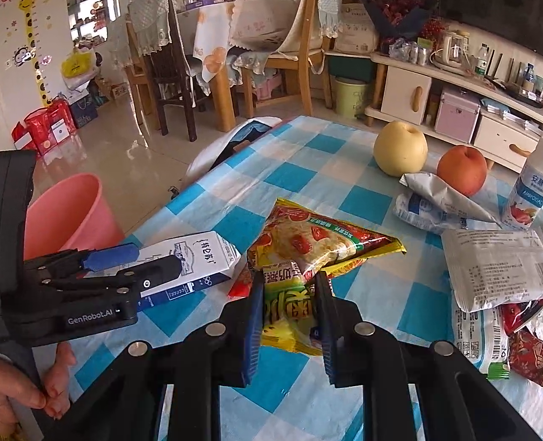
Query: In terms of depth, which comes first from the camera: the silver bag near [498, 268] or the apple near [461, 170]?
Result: silver bag
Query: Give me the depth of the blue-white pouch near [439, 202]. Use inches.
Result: 9.8
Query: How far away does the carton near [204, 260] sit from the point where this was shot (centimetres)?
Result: 23.2
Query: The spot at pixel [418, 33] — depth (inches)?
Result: 38.7
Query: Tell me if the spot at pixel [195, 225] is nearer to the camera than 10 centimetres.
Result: no
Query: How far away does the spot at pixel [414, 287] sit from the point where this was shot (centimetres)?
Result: 22.2
